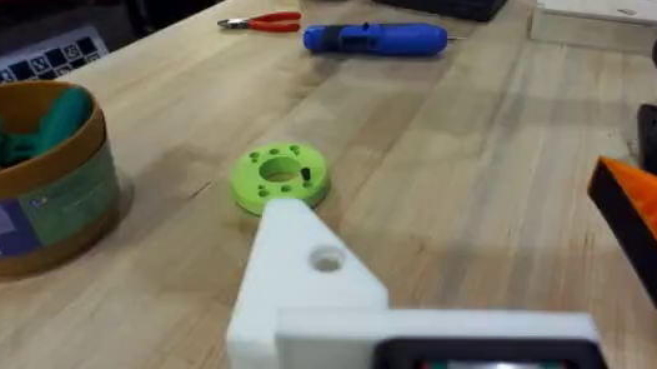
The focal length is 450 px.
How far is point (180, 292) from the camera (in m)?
0.335
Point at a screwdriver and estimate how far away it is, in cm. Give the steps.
Pixel: (376, 40)
Edge pixels: (302, 40), (447, 40)
Size in the image = 447 - 302 = 145 px
True size ≈ 20.6 cm
Depth = focal length · true size / size in the image = 450 · 20.6 / 145 = 63.9 cm
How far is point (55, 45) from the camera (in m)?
1.452
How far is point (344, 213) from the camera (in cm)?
40.5
